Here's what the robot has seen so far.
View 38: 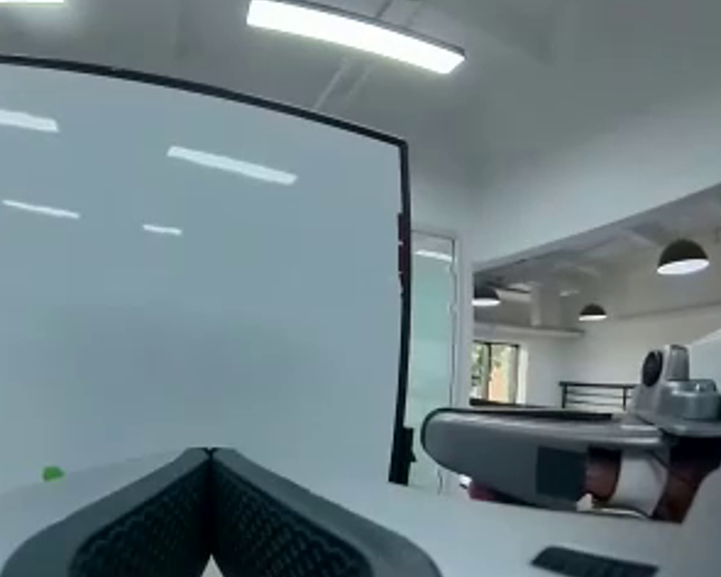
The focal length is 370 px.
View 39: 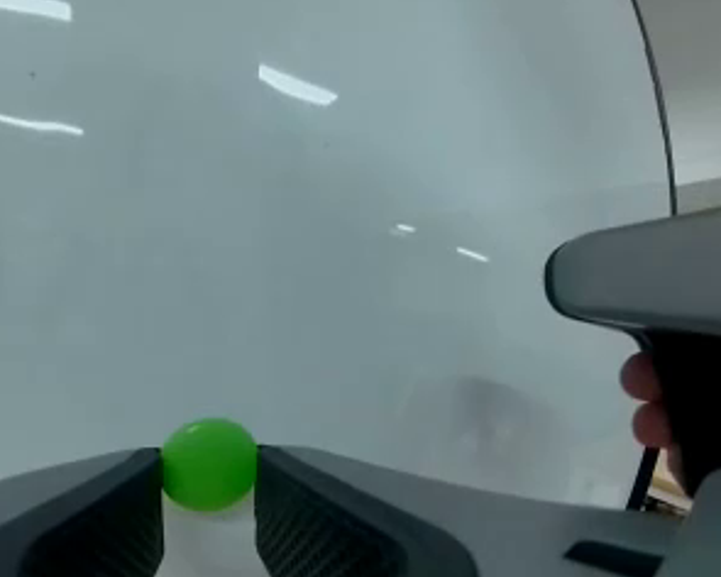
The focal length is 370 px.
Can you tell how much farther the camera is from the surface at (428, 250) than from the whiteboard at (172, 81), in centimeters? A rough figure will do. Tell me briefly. Measured from the camera, the surface at (428, 250) sits behind the whiteboard at (172, 81) by 8 centimetres.
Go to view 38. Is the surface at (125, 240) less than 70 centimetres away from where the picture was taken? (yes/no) Yes.
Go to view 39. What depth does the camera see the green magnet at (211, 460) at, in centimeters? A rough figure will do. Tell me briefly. Looking through the camera, the green magnet at (211, 460) is about 11 centimetres away.
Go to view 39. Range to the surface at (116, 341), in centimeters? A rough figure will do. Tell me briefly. The distance between the lens and the surface at (116, 341) is 11 centimetres.
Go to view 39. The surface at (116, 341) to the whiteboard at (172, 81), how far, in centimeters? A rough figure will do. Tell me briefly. Taking depth into account, the surface at (116, 341) and the whiteboard at (172, 81) are 10 centimetres apart.
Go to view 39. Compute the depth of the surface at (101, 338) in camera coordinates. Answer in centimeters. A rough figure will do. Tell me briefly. The camera sees the surface at (101, 338) at a depth of 11 centimetres.
